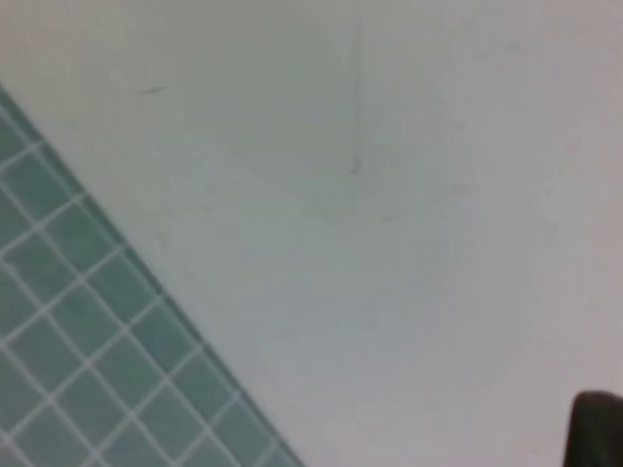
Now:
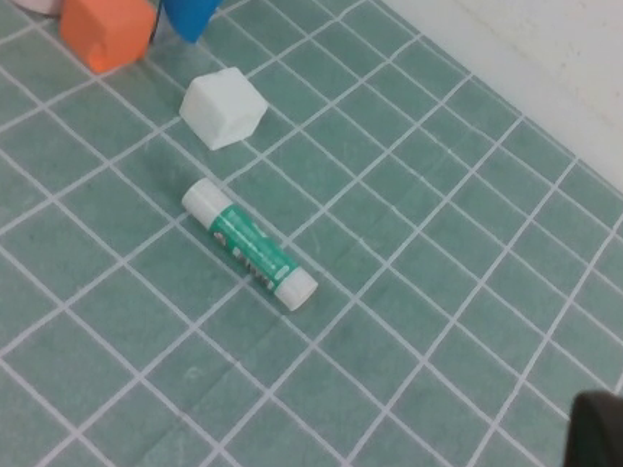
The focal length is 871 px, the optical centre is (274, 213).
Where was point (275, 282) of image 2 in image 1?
out of view
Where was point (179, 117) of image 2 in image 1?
out of view
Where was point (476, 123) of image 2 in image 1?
[83, 278]
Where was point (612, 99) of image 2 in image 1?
[209, 282]
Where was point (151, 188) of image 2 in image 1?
out of view
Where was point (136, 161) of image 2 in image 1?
out of view
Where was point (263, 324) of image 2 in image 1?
out of view
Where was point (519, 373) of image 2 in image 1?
out of view
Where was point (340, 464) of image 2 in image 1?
out of view
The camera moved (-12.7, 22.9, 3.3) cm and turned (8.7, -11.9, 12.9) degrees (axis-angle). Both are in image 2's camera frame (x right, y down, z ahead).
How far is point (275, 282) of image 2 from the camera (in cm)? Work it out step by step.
Match in image 1: out of view, so can't triangulate
Depth ≈ 44.9 cm
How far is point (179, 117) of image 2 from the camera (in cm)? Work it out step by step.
Match in image 1: out of view, so can't triangulate
Depth ≈ 51.4 cm
